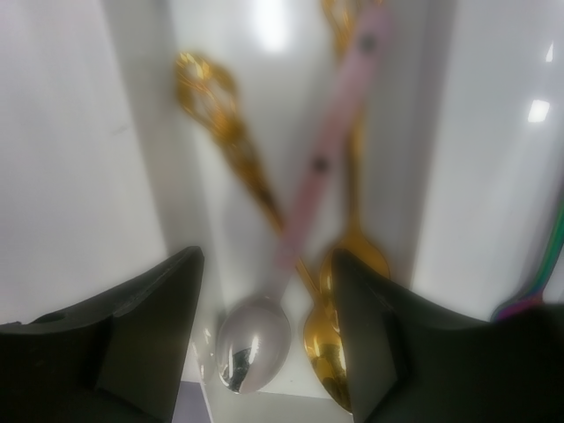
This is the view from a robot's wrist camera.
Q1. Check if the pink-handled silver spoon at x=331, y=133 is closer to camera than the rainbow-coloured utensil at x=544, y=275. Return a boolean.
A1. true

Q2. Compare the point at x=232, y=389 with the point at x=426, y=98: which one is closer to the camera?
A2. The point at x=426, y=98 is closer to the camera.

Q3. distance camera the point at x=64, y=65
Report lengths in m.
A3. 0.146m or so.

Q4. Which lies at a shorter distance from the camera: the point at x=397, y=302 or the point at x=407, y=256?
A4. The point at x=397, y=302 is in front.

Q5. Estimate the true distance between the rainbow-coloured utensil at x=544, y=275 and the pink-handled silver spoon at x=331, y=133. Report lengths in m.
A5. Close to 0.123m.

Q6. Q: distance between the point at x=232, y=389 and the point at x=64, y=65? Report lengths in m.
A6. It's about 0.182m.

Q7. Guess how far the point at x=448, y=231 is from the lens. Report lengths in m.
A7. I'd say 0.157m.

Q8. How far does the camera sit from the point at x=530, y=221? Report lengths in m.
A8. Maybe 0.148m.

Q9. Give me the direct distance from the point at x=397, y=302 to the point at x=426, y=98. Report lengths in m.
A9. Estimated: 0.084m.

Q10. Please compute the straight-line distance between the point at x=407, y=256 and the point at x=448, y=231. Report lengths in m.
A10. Roughly 0.022m.

